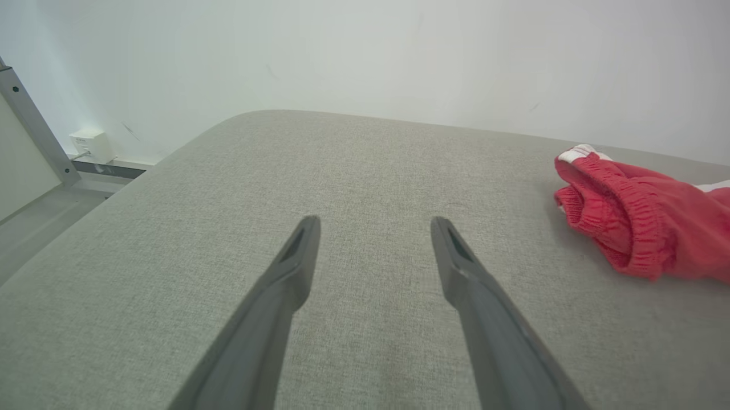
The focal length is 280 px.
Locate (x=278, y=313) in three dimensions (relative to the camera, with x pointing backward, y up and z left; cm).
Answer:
(-7.2, -2.6, 2.3)

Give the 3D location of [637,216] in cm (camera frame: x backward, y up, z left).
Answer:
(-18.5, -0.1, -19.0)

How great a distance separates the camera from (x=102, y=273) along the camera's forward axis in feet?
0.673

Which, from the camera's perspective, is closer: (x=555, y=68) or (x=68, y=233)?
(x=68, y=233)

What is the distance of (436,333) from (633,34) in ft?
2.219

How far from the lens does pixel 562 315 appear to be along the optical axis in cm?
18.3

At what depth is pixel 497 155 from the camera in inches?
13.40

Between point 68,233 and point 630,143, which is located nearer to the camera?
point 68,233

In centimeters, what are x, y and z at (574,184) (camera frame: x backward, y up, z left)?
(-23.2, 2.7, -17.8)

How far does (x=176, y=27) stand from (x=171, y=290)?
670 millimetres

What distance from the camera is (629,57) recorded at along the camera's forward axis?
49.7 centimetres

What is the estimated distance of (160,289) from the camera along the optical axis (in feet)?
0.644

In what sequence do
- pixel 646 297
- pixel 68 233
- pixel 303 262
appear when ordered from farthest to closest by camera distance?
1. pixel 68 233
2. pixel 646 297
3. pixel 303 262

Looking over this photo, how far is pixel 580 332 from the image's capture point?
176 millimetres

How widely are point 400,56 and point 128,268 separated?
57.0 centimetres

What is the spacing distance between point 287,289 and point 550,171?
0.342 metres

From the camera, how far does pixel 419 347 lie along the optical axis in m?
0.171

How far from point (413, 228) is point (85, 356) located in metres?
0.243

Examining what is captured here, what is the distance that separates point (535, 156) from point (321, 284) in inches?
12.22

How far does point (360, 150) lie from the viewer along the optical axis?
342 millimetres

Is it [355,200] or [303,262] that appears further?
[355,200]

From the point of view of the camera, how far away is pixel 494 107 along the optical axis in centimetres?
59.1

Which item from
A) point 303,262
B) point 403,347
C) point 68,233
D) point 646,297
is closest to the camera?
point 303,262
